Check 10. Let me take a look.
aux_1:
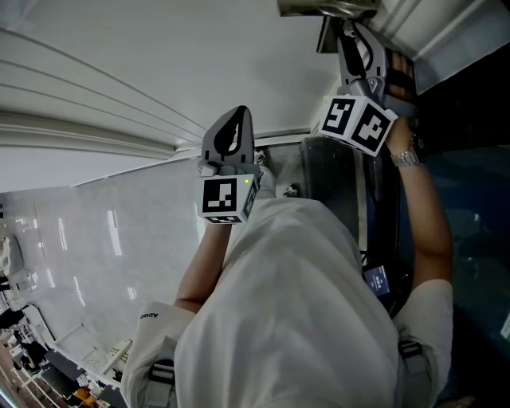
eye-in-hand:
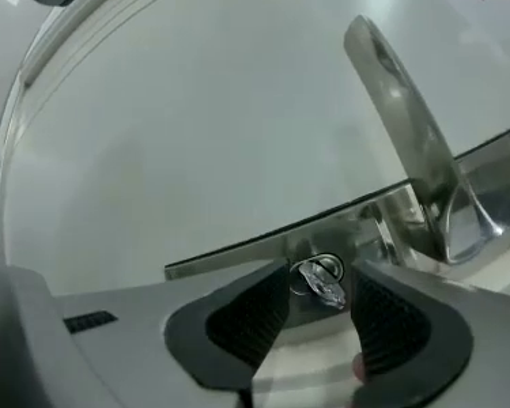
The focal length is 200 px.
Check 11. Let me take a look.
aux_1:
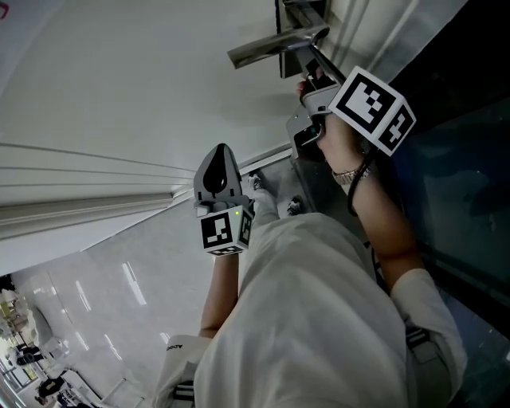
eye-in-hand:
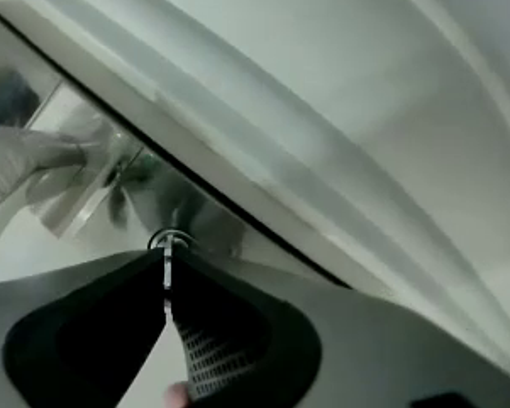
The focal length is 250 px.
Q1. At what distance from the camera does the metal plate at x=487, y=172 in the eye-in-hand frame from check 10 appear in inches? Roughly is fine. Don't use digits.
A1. Three inches.

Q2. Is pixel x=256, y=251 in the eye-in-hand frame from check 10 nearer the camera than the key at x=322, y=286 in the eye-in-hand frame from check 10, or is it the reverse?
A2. The key at x=322, y=286 in the eye-in-hand frame from check 10.

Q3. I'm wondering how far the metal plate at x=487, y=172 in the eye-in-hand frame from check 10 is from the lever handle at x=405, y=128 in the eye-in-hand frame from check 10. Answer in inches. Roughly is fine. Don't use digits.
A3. Four inches.

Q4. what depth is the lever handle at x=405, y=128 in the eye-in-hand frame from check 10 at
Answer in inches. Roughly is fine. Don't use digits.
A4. Three inches.

